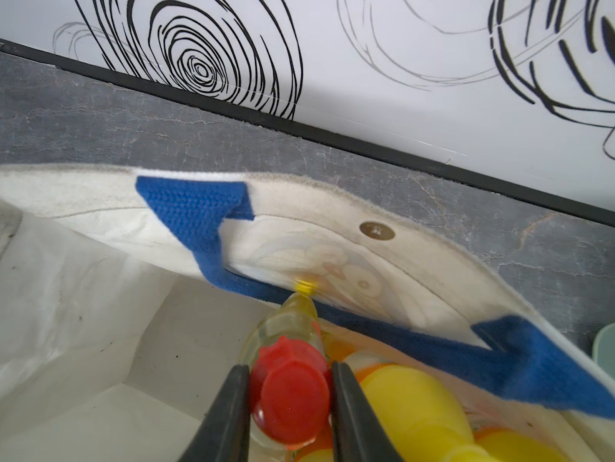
The camera sees pixel (x=455, y=122) at a depth of 34.6 centimeters.
The photo places pixel (x=223, y=210) at a depth of 9.7 centimeters.
The camera sees pixel (x=77, y=47) at a depth of 37.0 centimeters.
Looking at pixel (x=96, y=82) and pixel (x=355, y=423), the camera sits closer to pixel (x=355, y=423).
Pixel (x=223, y=210) lies at a distance from pixel (x=96, y=82) of about 43.6 centimeters.
The photo places pixel (x=586, y=241) at a depth of 37.7 centimeters.
In the real scene, pixel (x=455, y=122) and pixel (x=260, y=372) are separated by 37.6 centimeters, point to point.
